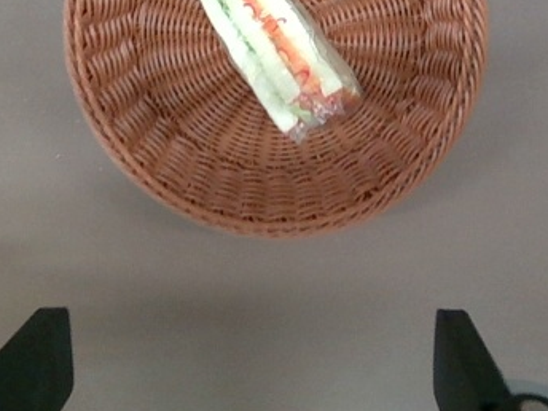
Question: How far must the jaws travel forward to reach the level of the sandwich near column 276, row 37 (millimetres)?
Answer: Approximately 231 millimeters

Question: how about the sandwich near column 276, row 37, up or down from the gripper axis in the gripper cam?
Answer: Up

